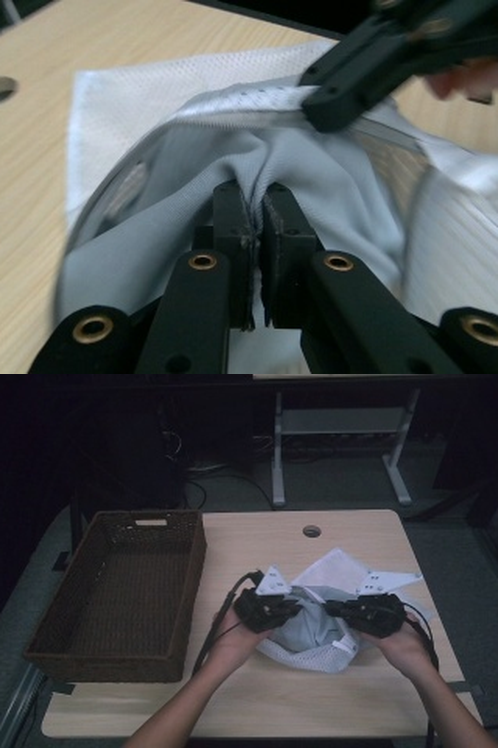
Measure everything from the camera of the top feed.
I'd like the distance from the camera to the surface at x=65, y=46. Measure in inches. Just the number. 14.6
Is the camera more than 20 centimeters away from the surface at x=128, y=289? No.
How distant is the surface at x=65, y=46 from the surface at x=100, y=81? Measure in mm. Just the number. 88
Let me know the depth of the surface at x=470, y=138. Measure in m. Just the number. 0.312
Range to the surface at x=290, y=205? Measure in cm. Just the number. 9.0
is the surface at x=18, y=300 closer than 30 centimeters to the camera Yes.
